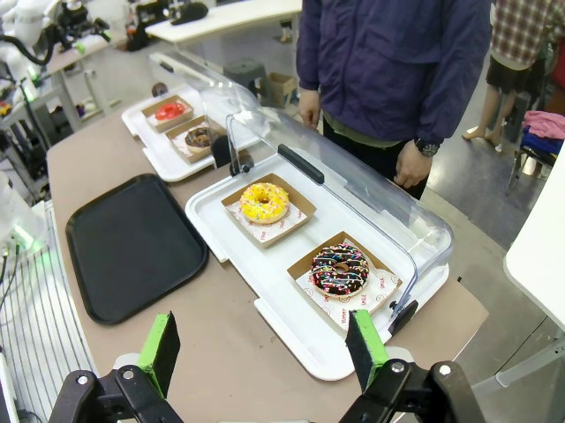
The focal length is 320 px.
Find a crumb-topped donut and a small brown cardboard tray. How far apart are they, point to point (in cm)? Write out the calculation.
Crumb-topped donut: pixel (266, 203), depth ≈ 61.5 cm
Small brown cardboard tray: pixel (266, 233), depth ≈ 58.8 cm
Offset across the image ≈ 5.8 cm
Depth offset = 61.5 − 58.8 = 2.7 cm
Straight-line distance = √(offset across the image² + depth offset²) = √(5.8² + 2.7²) = 6.4 cm
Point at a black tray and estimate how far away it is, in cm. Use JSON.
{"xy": [136, 247], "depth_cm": 59.6}
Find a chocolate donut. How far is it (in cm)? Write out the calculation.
Location: (340, 266)
Opposite edges: (311, 270), (368, 270)
Size in pixels = 368 − 311 = 57 px
Actual size ≈ 9.1 cm
Depth = focal length × actual size / size in pixels = 320 × 9.1 / 57 = 51.1 cm
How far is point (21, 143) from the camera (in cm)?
173.3
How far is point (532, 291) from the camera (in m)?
0.465
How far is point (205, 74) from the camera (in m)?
0.695
